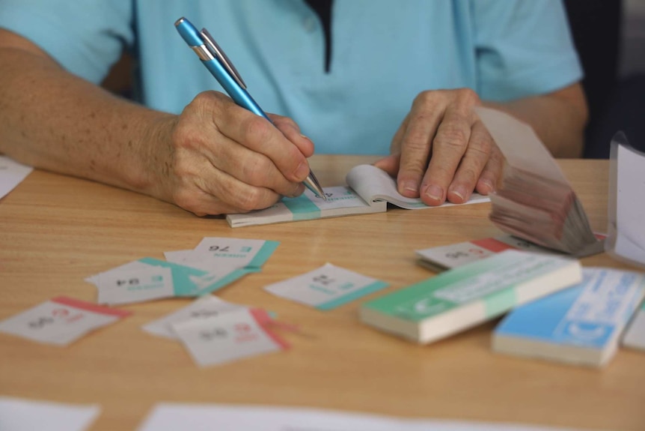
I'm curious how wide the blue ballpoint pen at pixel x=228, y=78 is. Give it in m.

Somewhere near 0.013 meters.

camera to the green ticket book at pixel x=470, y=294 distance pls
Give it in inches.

Roughly 21.3 inches from the viewpoint.

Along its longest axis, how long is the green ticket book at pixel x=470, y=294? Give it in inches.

My estimate is 4.3 inches.

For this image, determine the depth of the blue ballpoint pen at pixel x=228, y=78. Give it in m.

Its depth is about 0.703 meters.

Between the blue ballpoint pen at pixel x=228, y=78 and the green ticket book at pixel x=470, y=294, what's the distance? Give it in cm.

My estimate is 24.2 centimeters.

